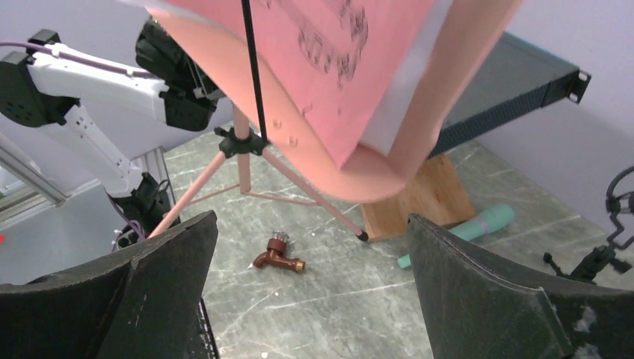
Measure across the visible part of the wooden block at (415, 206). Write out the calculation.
Physical size ≈ 23.2 cm
Edges: (367, 231), (461, 183)
Apparent size = sqrt((461 - 367)^2 + (231 - 183)^2) = 106 px
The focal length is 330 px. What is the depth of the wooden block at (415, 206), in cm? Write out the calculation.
Distance from the camera = focal length * physical size / apparent size = 330 * 23.2 / 106 = 72.2 cm
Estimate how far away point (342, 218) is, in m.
0.64
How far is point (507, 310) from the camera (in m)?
0.07
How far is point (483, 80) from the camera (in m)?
0.43
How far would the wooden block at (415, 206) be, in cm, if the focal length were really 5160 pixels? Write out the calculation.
Distance from the camera = focal length * physical size / apparent size = 5160 * 23.2 / 106 = 1129.4 cm
